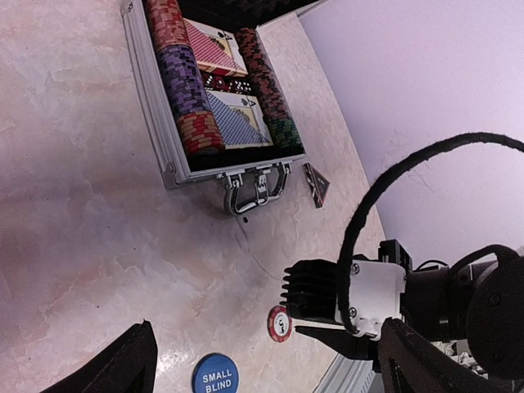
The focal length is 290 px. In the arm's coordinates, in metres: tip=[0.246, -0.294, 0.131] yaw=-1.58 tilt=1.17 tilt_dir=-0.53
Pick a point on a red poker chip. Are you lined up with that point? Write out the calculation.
Red poker chip: pixel (282, 329)
Where the gripper would land if it went straight down: (124, 328)
Offset right in the image: about 0.175 m
Offset up in the image: about 0.006 m
Image right, in the arm's axes = (cos(yaw), sin(yaw)) = (cos(-1.58), sin(-1.58)) = (-0.009, -1.000)
Image up, in the arm's axes = (-sin(yaw), cos(yaw)) = (1.000, -0.009)
Move = offset right * image right + offset up * image up = 0.175 * (-0.009, -1.000) + 0.006 * (1.000, -0.009) = (0.004, -0.175) m
Target = tip + move = (0.246, -0.294) + (0.004, -0.175) = (0.250, -0.469) m
Distance to move = sqrt(0.004^2 + (-0.175)^2) = 0.175 m
Lined up (within 0.02 m)? 0.175 >= 0.02, so no
